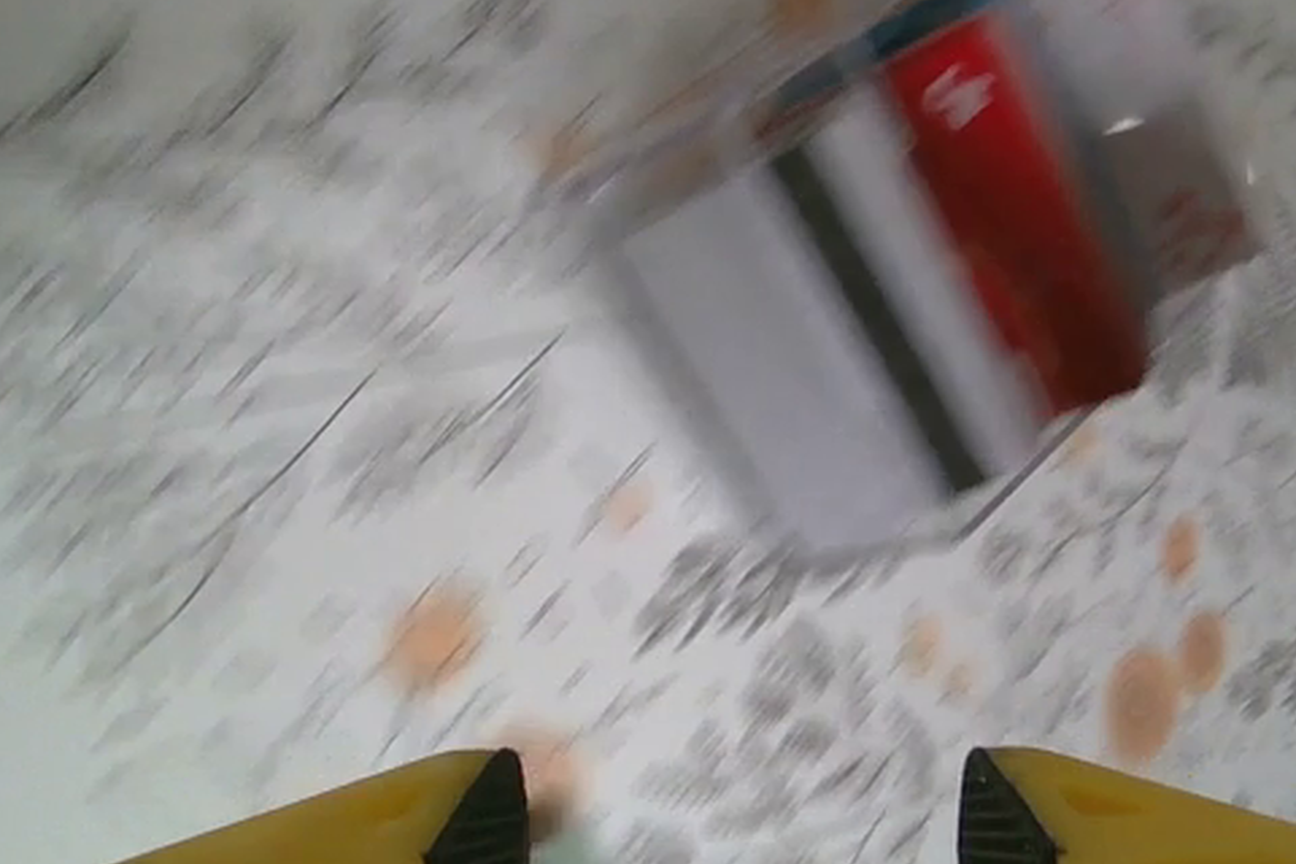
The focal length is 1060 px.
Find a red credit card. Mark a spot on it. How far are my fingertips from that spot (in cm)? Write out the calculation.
Where the fingertips would meet: at (742, 796), depth ~ 9.4 cm
Red credit card: at (986, 152), depth ~ 21.2 cm
Ahead = object depth - fingertip depth = 21.2 - 9.4 = 11.8 cm
Right of the fingertips ~ 5.2 cm
Down from the fingertips ~ -8.7 cm
Total distance = sqrt(ahead**2 + right**2 + down**2) = sqrt(11.8**2 + 5.2**2 + (-8.7)**2) = 15.6 cm
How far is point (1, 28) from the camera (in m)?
0.163
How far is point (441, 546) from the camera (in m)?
0.202
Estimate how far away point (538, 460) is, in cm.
21.5
